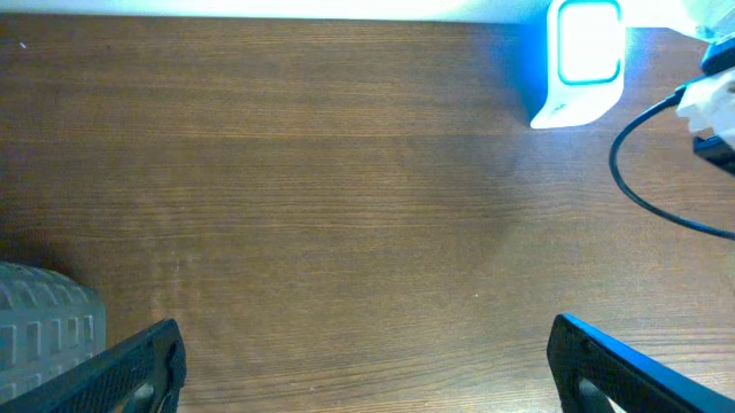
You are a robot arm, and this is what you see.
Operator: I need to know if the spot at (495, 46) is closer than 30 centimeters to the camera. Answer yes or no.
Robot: no
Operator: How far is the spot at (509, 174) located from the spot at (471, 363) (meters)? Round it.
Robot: 0.21
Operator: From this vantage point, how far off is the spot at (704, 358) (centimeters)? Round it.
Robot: 41
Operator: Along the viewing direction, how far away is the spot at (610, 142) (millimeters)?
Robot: 455
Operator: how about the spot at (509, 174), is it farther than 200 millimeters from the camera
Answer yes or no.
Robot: yes
